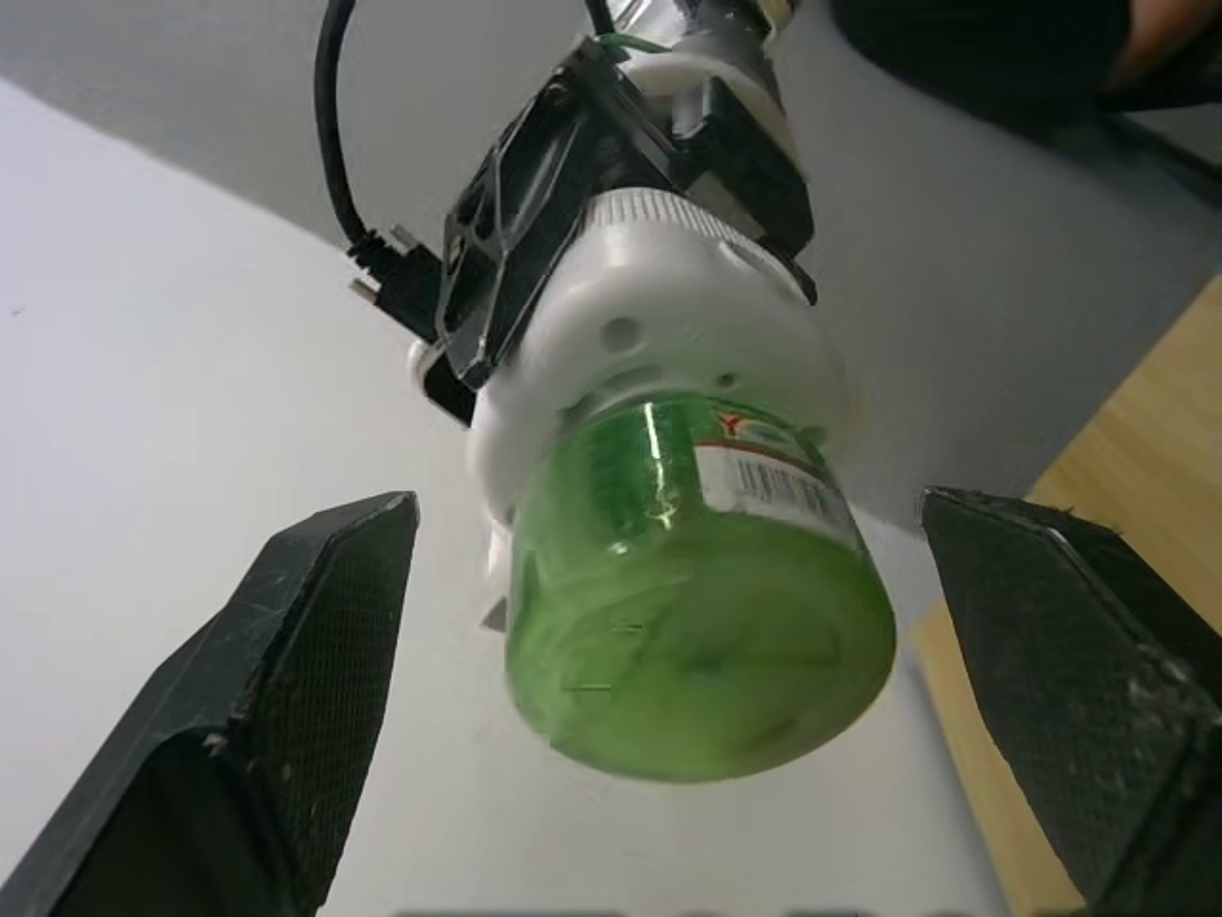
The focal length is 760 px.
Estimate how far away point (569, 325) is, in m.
0.104
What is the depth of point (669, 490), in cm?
8.7
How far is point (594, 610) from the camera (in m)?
0.085
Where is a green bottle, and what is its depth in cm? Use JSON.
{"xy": [701, 621], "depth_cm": 8.6}
